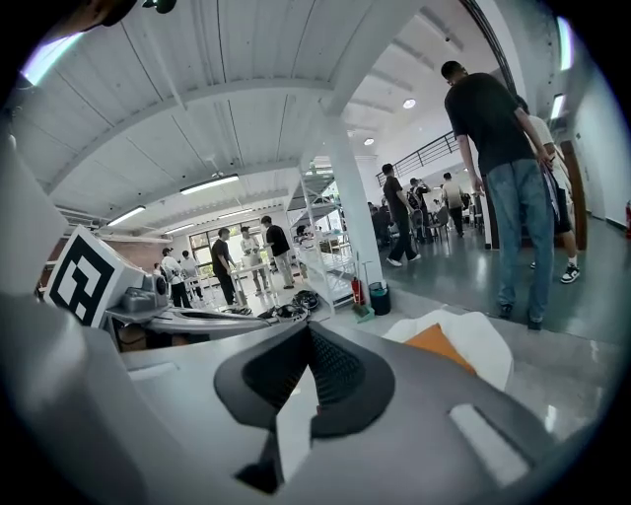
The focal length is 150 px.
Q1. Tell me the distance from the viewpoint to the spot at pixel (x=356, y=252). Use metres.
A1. Around 1.837 metres

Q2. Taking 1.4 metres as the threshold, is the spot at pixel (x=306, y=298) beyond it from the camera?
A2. Yes

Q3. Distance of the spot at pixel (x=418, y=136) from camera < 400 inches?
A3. Yes

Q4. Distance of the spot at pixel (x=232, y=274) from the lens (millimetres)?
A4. Around 2855 millimetres

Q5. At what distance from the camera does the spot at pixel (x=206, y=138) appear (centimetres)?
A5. Around 161.7 centimetres

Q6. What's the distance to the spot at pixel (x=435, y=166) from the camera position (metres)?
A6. Around 4.835 metres

